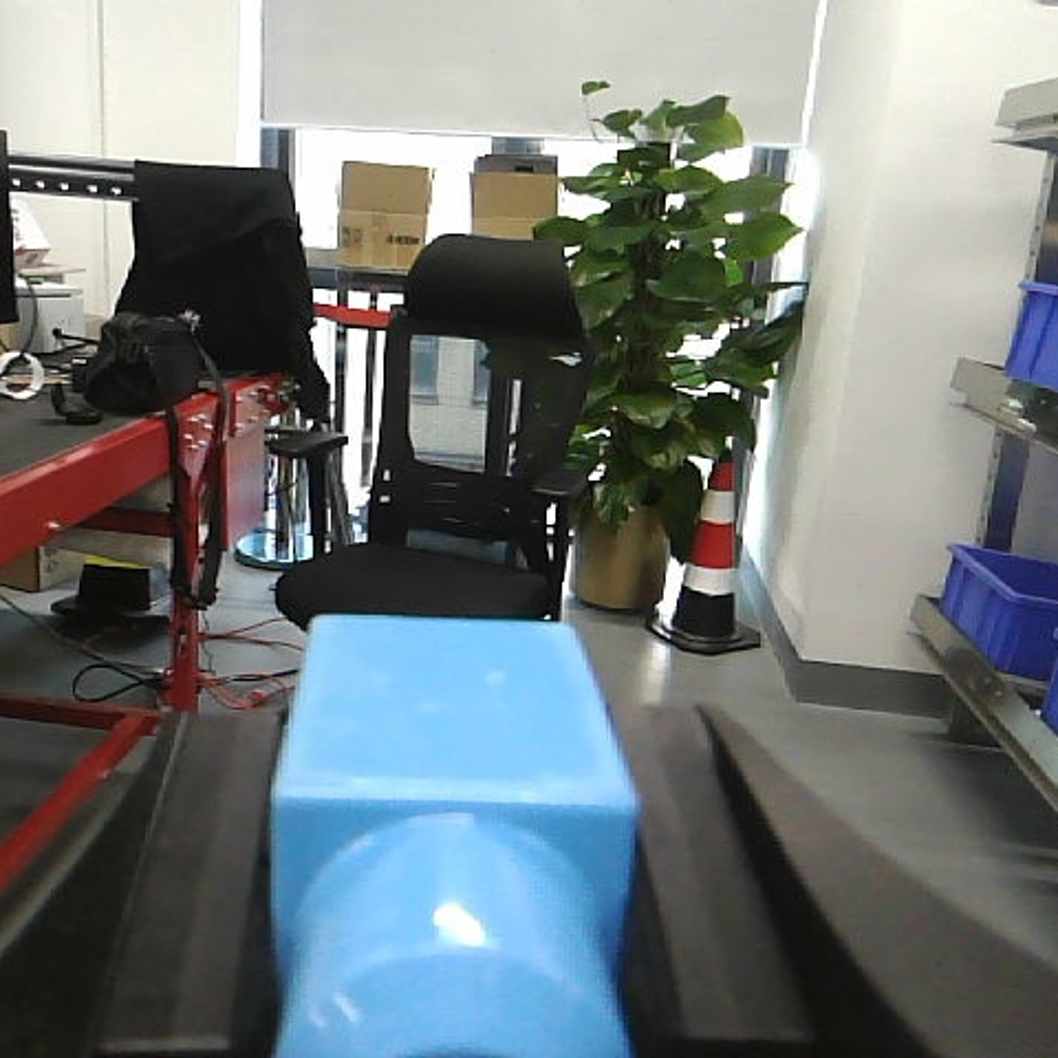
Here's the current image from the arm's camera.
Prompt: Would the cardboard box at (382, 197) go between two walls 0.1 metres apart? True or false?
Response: False

